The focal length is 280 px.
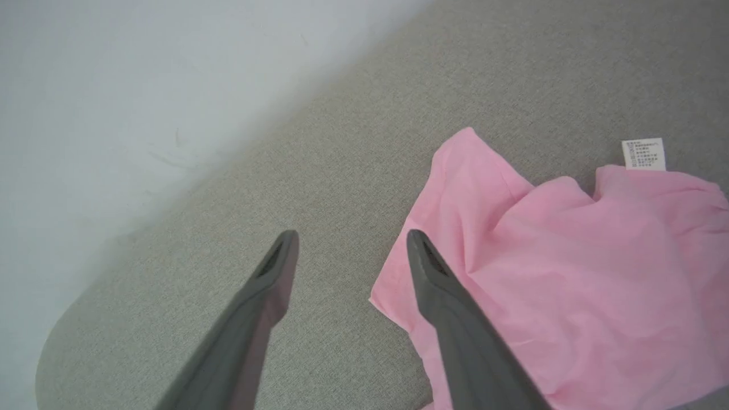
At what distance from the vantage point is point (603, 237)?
186mm

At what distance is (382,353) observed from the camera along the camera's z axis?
8.32 inches

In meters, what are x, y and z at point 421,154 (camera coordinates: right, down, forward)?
(0.060, -0.046, 0.283)

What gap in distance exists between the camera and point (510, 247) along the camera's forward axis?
205 millimetres

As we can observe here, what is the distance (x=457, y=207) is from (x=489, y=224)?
0.091ft

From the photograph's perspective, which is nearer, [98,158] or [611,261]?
[611,261]

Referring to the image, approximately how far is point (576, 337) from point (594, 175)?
0.480ft

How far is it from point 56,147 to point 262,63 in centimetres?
26.7

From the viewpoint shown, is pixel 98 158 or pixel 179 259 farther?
pixel 98 158

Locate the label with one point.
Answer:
(644, 153)

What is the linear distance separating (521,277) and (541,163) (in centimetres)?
12.0

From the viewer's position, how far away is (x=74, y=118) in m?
0.300

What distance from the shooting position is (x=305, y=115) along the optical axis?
1.159 feet

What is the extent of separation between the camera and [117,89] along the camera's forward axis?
306mm

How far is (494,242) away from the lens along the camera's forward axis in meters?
0.212

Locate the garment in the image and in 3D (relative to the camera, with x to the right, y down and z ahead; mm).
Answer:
(569,273), at (136, 48, 178)

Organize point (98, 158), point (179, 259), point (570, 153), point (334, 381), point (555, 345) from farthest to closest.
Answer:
point (98, 158) → point (179, 259) → point (570, 153) → point (334, 381) → point (555, 345)

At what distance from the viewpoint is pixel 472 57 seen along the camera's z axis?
0.335 metres

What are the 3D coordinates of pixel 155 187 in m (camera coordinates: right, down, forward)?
(-0.324, -0.019, 0.432)
